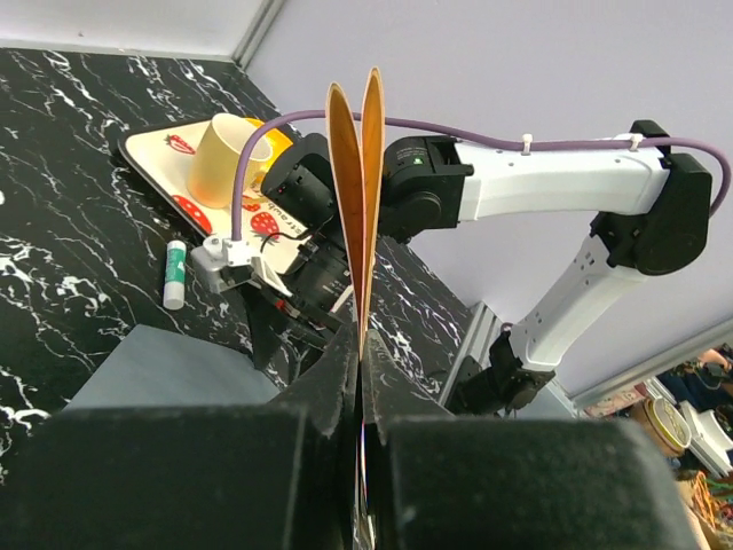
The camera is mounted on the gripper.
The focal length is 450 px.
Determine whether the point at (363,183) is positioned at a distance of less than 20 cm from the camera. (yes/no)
Yes.
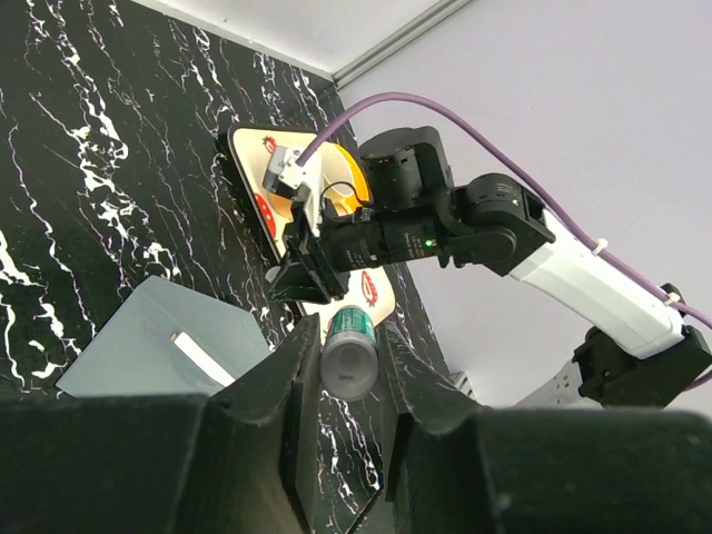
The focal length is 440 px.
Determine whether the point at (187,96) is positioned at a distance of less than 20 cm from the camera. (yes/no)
No.
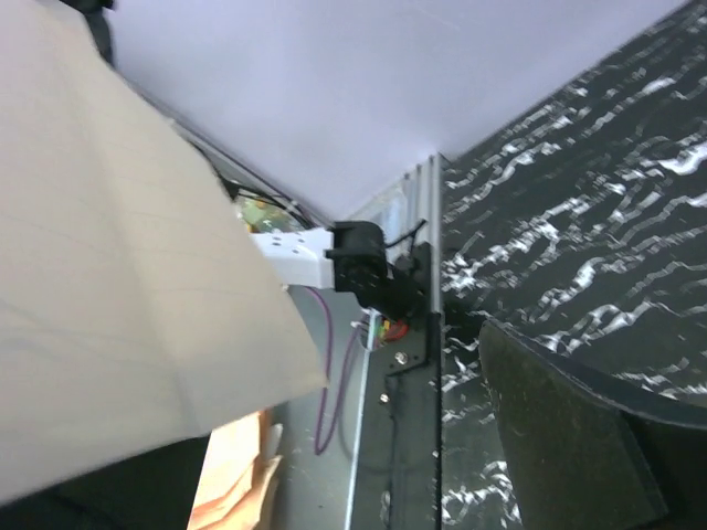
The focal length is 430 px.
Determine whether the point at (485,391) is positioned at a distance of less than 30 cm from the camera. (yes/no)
No.
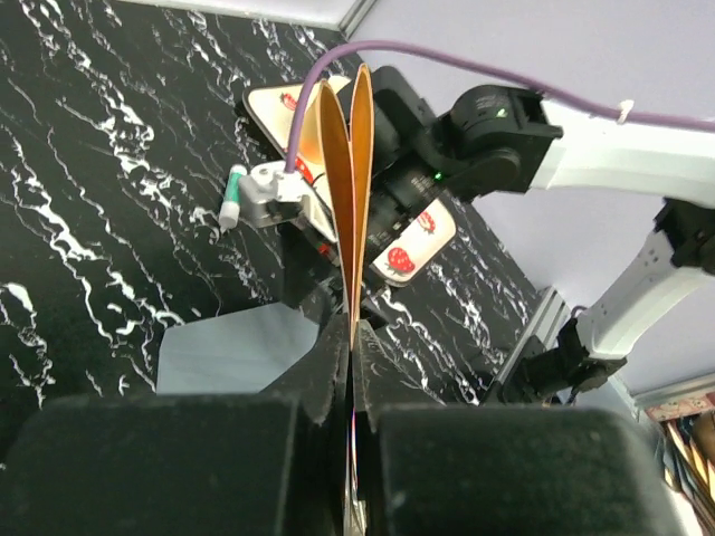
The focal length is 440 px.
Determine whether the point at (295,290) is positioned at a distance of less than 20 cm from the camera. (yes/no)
No.
